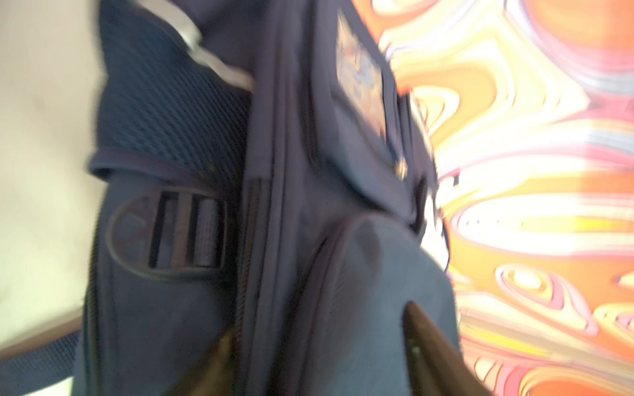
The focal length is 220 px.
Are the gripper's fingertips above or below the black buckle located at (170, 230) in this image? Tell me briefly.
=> The gripper's fingertips appear below the black buckle located at (170, 230) in the image.
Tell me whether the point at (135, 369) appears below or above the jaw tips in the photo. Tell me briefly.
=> In the photo, the point at (135, 369) is below the jaw tips.
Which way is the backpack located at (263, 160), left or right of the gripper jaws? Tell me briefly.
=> Should be left.
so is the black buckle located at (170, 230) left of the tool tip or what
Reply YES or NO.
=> YES
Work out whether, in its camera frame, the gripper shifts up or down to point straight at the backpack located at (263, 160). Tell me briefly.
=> I'd say up.
